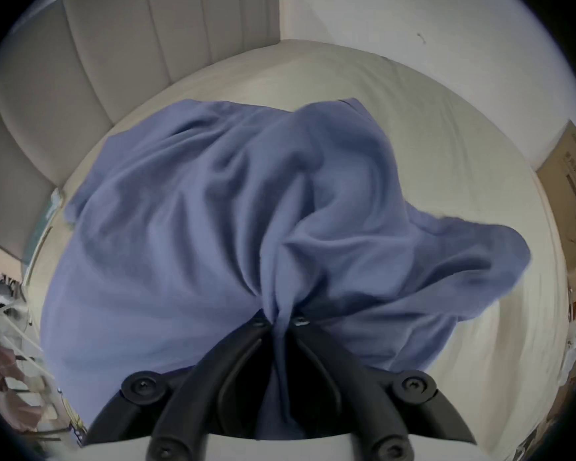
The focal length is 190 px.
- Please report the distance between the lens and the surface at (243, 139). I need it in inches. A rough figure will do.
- Maybe 5 in.
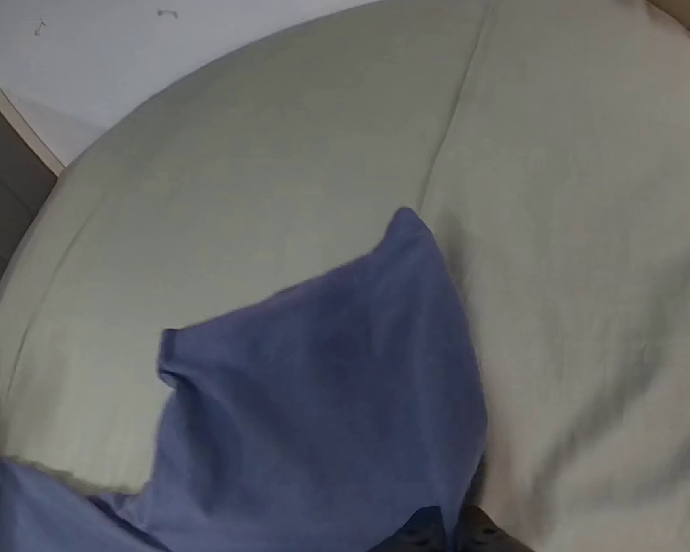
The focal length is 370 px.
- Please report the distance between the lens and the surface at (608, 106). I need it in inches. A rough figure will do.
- Maybe 9 in.
